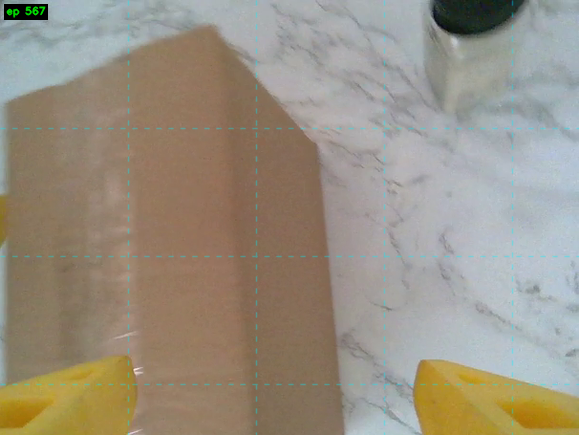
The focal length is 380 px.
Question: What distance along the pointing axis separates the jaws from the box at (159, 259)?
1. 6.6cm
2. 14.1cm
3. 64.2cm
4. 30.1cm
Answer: 1

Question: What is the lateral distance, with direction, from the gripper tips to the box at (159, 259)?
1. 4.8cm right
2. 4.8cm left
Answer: 2

